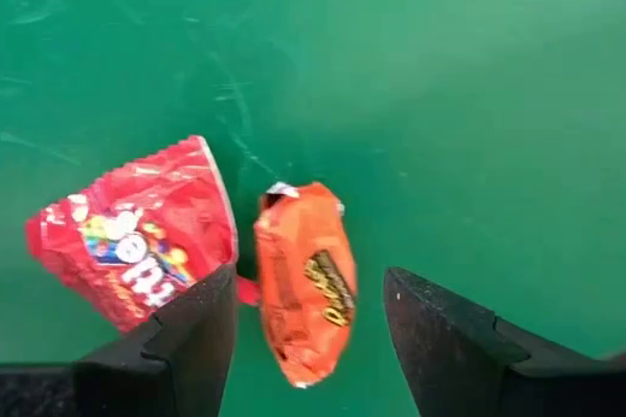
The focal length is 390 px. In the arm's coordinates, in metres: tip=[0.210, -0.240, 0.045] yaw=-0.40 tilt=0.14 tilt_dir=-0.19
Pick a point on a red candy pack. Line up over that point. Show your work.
Red candy pack: at (133, 239)
Where the gripper would land: (298, 251)
Offset right in the picture ≈ -0.055 m
Offset up in the picture ≈ 0.003 m
Picture right, in the arm's axes = (cos(yaw), sin(yaw)) = (cos(-0.40), sin(-0.40)) = (0.921, -0.389)
Picture up, in the arm's axes = (-sin(yaw), cos(yaw)) = (0.389, 0.921)
Move = offset right · picture right + offset up · picture up = -0.055 · (0.921, -0.389) + 0.003 · (0.389, 0.921) = (-0.049, 0.024) m
Target = tip + move = (0.210, -0.240) + (-0.049, 0.024) = (0.161, -0.216) m
Length of the move = √((-0.049)² + 0.024²) = 0.055 m
Lined up already (within 0.02 m)? 0.055 ≥ 0.02, so no
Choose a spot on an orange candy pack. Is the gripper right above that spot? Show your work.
Orange candy pack: at (306, 265)
Where the gripper would land: (298, 251)
Offset right in the picture ≈ 0.003 m
Offset up in the picture ≈ -0.005 m
Picture right, in the arm's axes = (cos(yaw), sin(yaw)) = (cos(-0.40), sin(-0.40)) = (0.921, -0.389)
Picture up, in the arm's axes = (-sin(yaw), cos(yaw)) = (0.389, 0.921)
Move = offset right · picture right + offset up · picture up = 0.003 · (0.921, -0.389) + (-0.005) · (0.389, 0.921) = (0.001, -0.006) m
Target = tip + move = (0.210, -0.240) + (0.001, -0.006) = (0.211, -0.246) m
Length of the move = √(0.001² + (-0.006)²) = 0.006 m
Lined up (within 0.02 m)? 0.006 < 0.02, so yes
